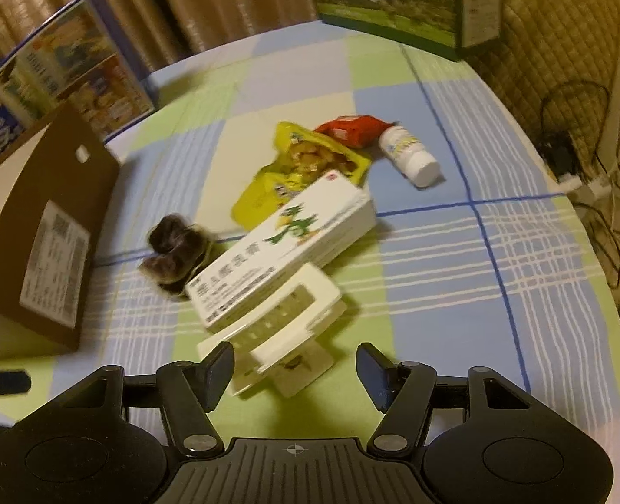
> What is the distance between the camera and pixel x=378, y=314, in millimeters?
190 mm.
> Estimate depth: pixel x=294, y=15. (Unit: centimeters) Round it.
114 cm.
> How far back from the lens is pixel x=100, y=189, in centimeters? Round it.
30 cm.
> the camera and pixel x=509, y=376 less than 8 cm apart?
No.
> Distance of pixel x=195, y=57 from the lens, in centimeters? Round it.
51 cm.
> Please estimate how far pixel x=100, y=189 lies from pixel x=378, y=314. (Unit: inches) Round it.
12 in.
